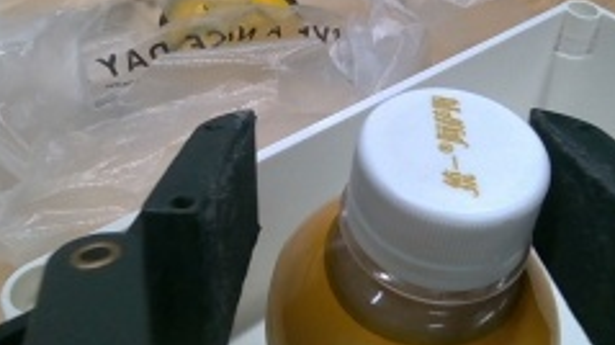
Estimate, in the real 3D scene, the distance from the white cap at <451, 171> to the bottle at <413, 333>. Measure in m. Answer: 0.025 metres.
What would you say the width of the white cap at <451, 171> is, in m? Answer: 0.025 metres.
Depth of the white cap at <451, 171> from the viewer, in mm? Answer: 77 millimetres.
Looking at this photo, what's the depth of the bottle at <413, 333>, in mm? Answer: 81 millimetres.
